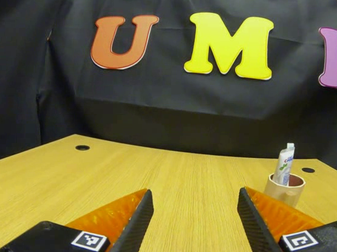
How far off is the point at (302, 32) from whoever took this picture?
52.0cm

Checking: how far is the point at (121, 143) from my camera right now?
69.3cm

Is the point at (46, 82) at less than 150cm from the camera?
Yes

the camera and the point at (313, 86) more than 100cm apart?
No

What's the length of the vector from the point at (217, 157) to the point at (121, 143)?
34.1cm

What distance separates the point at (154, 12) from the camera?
61.9cm

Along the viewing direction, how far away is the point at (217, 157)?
62.0cm

